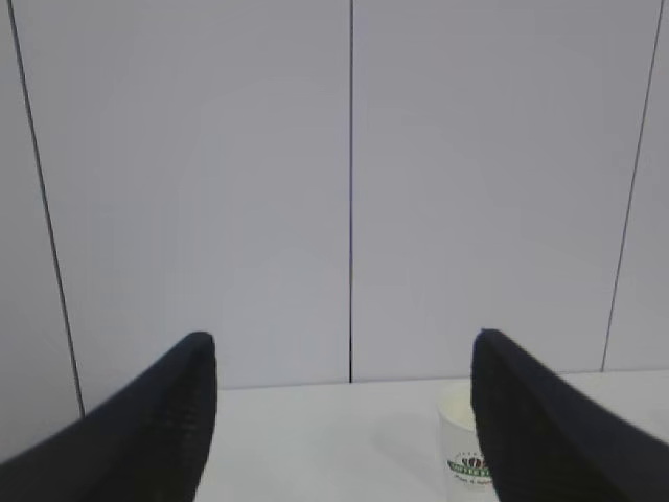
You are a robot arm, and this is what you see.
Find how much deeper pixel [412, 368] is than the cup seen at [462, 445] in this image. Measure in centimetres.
Approx. 27.4 centimeters

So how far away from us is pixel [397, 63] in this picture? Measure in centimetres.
Approx. 66.0 centimeters

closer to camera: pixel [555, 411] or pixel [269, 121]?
Pixel [555, 411]

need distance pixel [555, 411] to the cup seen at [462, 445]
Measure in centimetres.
Approx. 48.9 centimeters

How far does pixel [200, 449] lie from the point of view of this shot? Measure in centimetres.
Approx. 10.2 centimeters

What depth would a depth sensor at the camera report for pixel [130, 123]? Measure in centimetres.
Approx. 66.1 centimeters

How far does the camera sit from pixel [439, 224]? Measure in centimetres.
Approx. 73.1 centimeters

